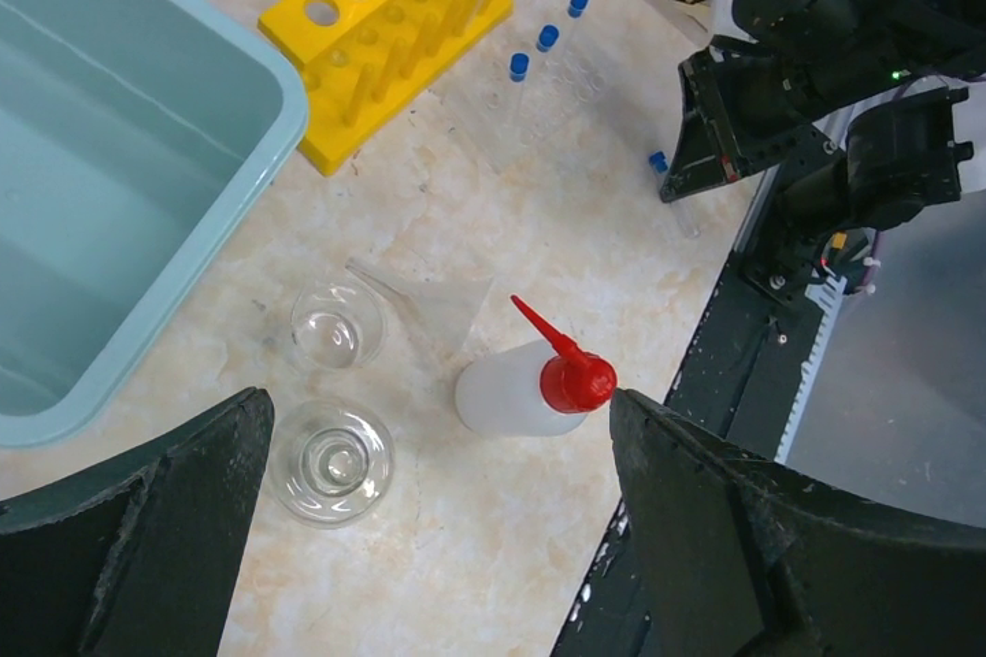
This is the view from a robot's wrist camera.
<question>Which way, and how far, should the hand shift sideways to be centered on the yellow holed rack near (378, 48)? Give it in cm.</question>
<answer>Left: 4.4 cm</answer>
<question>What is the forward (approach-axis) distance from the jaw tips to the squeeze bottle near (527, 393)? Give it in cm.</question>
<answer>11.1 cm</answer>
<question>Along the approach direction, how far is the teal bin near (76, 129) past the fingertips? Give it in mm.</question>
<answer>268 mm</answer>
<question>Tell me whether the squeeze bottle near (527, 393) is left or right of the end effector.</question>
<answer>Right</answer>
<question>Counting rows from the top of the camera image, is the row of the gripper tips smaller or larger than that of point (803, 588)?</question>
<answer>Smaller</answer>
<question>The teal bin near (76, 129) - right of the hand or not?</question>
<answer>No</answer>
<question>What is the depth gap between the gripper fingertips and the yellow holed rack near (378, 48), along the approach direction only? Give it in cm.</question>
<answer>34.8 cm</answer>
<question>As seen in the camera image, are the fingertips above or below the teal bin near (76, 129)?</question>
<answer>Below</answer>
